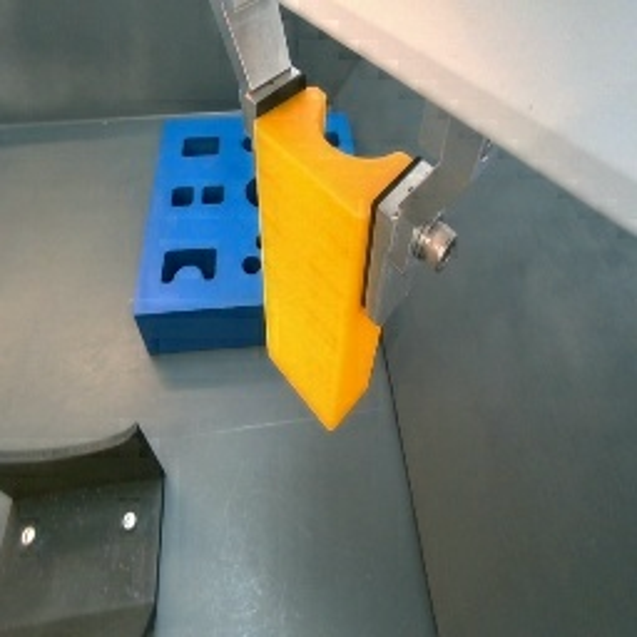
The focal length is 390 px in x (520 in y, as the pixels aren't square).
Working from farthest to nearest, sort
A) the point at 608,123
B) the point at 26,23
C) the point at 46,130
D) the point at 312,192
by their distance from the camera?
the point at 46,130, the point at 26,23, the point at 312,192, the point at 608,123

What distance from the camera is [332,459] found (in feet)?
1.124

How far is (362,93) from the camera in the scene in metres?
0.534

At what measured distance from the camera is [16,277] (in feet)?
1.389

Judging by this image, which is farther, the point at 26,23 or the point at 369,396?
the point at 26,23

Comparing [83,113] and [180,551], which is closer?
[180,551]

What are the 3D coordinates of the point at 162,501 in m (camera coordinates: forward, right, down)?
(0.319, -0.123, 0.114)

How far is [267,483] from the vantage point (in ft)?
1.085

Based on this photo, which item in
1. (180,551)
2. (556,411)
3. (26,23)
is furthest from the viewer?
(26,23)

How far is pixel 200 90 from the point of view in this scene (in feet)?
1.839

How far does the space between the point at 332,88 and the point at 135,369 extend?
1.359ft

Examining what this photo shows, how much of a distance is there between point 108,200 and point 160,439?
26.6 cm

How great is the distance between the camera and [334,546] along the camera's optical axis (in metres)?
0.310

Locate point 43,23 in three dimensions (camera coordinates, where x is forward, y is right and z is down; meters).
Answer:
(0.495, -0.344, -0.285)

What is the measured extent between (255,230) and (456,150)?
31.9cm

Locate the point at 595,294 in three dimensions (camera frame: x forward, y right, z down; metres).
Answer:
(0.259, 0.192, -0.012)

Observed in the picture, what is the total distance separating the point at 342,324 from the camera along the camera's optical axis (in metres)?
0.138

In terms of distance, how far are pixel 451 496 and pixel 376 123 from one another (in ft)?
1.143

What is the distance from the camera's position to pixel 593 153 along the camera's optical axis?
0.205 ft

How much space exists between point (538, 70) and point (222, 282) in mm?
323

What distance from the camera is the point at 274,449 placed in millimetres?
345

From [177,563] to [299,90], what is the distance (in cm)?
28.1

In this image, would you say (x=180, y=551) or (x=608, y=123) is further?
(x=180, y=551)
